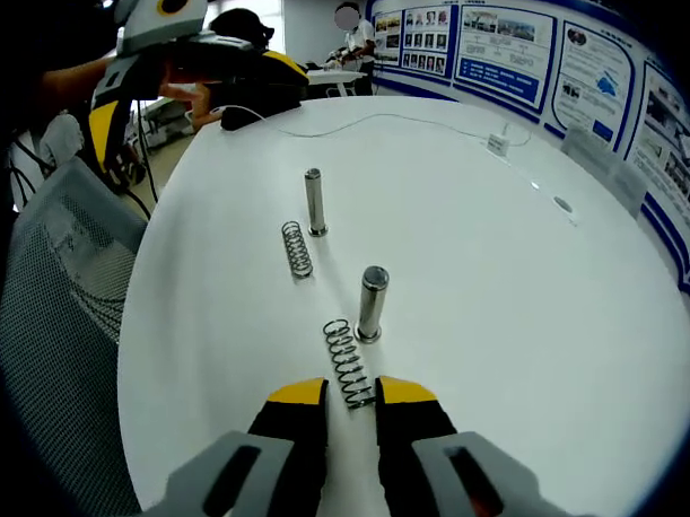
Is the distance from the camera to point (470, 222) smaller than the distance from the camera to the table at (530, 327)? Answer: no
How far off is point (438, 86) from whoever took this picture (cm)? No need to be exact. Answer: approximately 224 centimeters
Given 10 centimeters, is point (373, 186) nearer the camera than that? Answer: no
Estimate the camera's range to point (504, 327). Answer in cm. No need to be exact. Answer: approximately 14 centimeters
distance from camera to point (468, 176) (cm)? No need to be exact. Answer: approximately 28 centimeters
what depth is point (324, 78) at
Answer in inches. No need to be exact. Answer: approximately 64 inches
